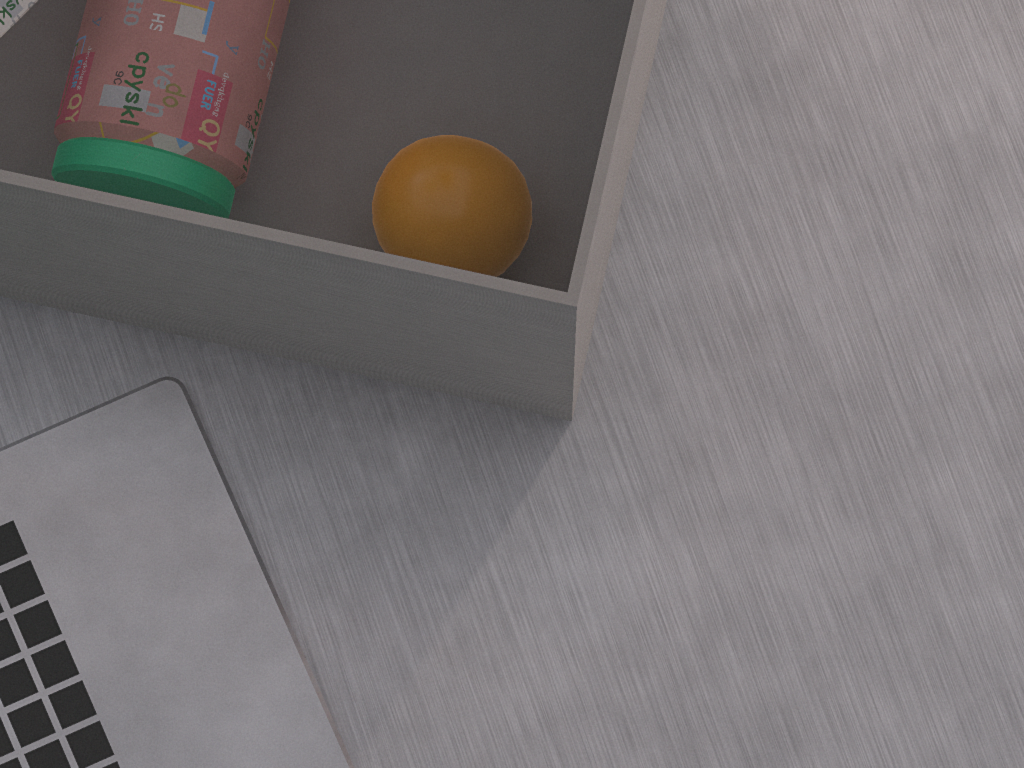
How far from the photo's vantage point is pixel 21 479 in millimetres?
1757

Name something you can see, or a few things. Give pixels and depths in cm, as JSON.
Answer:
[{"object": "jar", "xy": [167, 98], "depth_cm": 171.4}]

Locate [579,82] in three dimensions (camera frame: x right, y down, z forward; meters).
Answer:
(0.030, -0.133, 1.802)

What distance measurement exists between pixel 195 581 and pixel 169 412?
7.5cm

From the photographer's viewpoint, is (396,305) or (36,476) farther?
(36,476)

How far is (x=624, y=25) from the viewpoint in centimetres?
180.7

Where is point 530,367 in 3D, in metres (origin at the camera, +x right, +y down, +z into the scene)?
(0.008, -0.007, 1.684)

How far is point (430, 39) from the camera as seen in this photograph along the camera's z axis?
1.806 m

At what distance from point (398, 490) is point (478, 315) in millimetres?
176

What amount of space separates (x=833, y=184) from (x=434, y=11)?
0.193 metres

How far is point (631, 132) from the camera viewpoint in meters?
1.732

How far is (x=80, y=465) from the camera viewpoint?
175.8 cm

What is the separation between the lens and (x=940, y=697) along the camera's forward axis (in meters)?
1.747

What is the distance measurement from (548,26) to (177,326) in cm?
21.4

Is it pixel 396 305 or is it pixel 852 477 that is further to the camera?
pixel 852 477

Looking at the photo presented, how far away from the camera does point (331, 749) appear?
1.732 m

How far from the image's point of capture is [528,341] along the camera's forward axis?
64.44 inches
